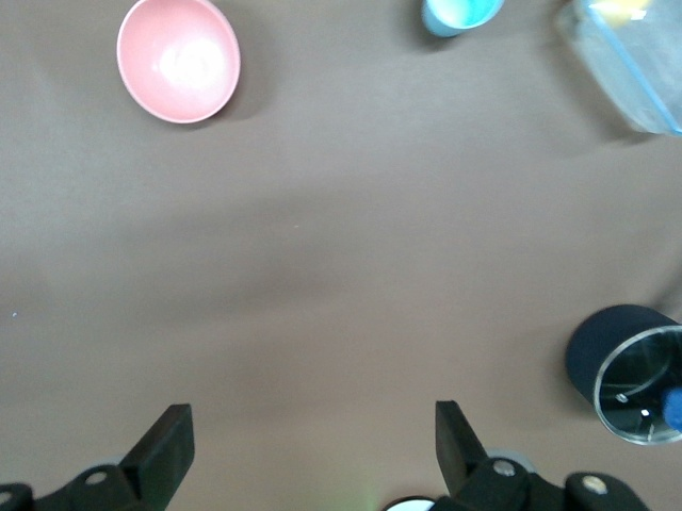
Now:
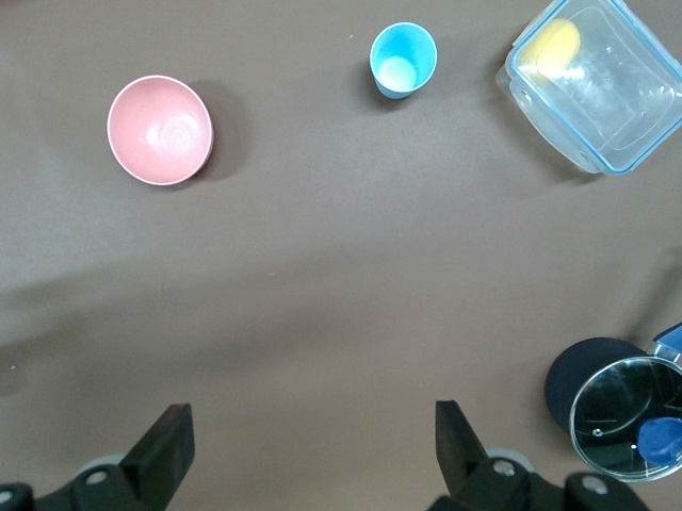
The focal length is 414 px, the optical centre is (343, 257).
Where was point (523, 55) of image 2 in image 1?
out of view
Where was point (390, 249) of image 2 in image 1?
[424, 205]
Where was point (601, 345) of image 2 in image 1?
[630, 313]
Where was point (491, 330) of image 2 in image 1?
[520, 293]
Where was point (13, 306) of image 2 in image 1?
[11, 249]
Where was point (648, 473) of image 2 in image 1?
[663, 436]
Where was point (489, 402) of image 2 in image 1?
[510, 364]
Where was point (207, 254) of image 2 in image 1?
[226, 202]
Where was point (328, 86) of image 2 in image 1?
[370, 17]
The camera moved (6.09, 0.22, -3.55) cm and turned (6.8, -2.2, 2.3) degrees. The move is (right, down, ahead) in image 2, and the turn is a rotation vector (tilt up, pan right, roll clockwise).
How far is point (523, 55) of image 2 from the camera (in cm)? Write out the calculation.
Match in image 1: out of view, so can't triangulate
Estimated depth ≈ 47.7 cm
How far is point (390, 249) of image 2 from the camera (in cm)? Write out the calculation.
Match in image 1: (424, 205)
Lens distortion: small
Corrected for the turn = (424, 205) rotated by (-6.8, 2.2, -2.3) degrees = (439, 251)
Disparity in x = 439 - 390 = 49 px
Pixels from centre = 439 - 343 = 96 px
Depth = (focal length * move right - pixels from centre * move ahead) / disparity = (414 * 6.09 - 96 * (-3.55)) / 49 = (2521.26 - (-340.8)) / 49 = 2862.06 / 49 = 58.4 cm
